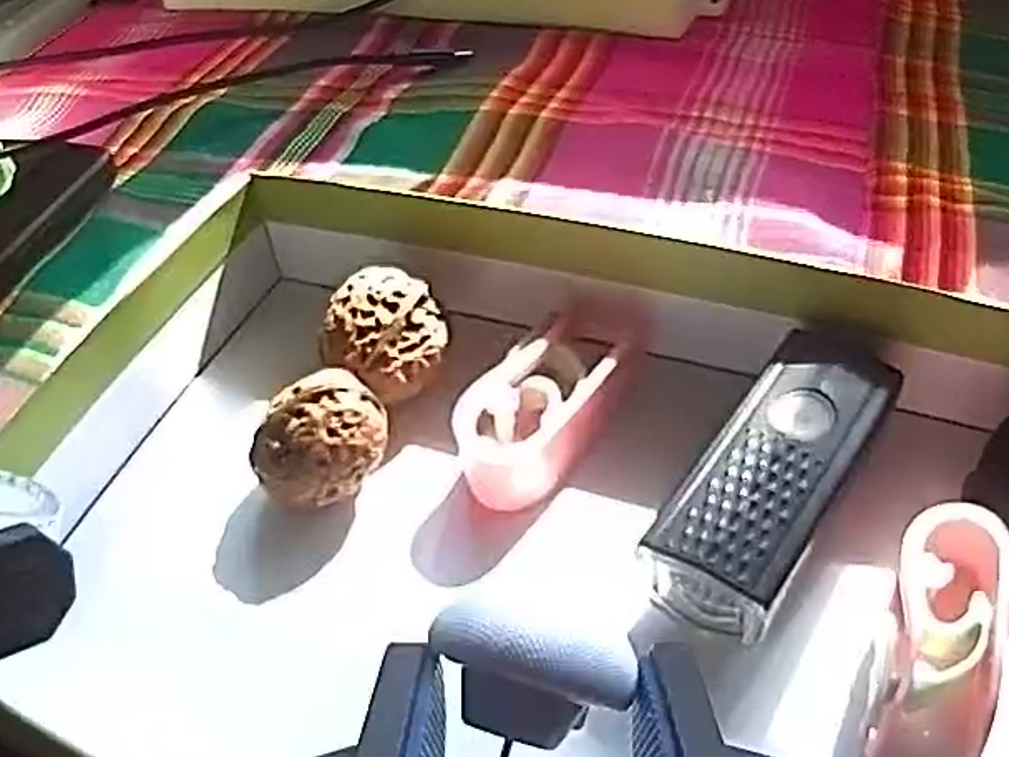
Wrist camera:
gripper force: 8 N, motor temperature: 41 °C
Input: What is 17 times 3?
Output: 17 times 3 is 51.
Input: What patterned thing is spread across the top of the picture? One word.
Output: Tablecloth
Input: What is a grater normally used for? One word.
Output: Shredding
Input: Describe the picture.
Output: A gripper reaches over a shallow box holding two brown textured balls, two pinkish plastic items and a small grater, on a colourful plaid cloth.
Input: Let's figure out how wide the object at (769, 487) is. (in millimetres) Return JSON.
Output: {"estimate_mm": 25}
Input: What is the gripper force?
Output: 8 N
